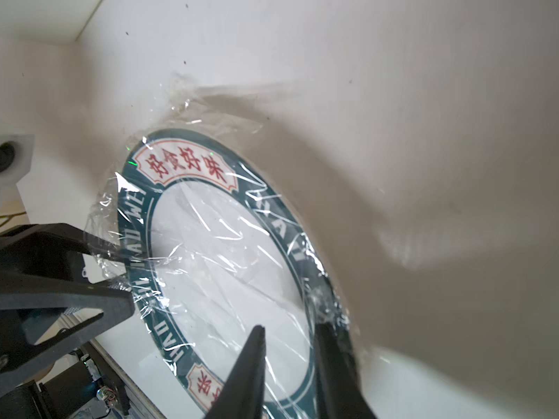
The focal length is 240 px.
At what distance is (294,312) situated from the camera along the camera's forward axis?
107mm

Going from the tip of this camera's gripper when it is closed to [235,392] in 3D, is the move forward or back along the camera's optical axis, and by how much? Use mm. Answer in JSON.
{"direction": "back", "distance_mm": 31}

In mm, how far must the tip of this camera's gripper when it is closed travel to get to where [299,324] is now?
14

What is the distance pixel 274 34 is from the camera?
0.263ft

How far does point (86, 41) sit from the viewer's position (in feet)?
0.485

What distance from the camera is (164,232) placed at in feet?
0.481

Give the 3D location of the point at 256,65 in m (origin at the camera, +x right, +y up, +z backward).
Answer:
(-0.008, 0.050, -0.087)

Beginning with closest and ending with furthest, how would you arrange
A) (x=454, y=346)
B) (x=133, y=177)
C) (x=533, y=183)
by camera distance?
(x=533, y=183)
(x=454, y=346)
(x=133, y=177)

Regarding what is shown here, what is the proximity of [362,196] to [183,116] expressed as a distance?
9.4 centimetres

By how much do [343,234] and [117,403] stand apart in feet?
1.649

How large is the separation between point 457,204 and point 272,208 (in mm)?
60

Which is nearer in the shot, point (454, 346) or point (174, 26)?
point (454, 346)

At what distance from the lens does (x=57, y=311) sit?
0.164m

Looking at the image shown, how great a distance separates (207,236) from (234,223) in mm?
24

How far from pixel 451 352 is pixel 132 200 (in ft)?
0.572

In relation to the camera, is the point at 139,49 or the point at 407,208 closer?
the point at 407,208

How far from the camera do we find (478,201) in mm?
64

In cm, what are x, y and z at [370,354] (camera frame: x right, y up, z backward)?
(3.8, -5.7, -9.8)

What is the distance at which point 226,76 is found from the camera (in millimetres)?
96

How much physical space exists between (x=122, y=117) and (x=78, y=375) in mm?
472

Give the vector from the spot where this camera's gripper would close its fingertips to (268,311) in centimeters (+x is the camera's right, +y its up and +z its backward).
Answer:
(-0.8, 0.2, -2.2)

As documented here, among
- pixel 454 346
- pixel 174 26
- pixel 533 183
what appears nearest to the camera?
pixel 533 183

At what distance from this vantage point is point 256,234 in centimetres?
10.5

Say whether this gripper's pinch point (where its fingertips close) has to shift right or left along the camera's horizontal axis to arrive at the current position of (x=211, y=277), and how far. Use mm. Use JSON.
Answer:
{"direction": "left", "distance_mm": 41}

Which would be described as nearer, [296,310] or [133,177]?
[296,310]

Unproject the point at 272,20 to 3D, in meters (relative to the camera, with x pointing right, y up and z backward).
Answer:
(-0.002, 0.060, -0.079)

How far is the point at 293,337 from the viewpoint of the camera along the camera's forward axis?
11.3 cm
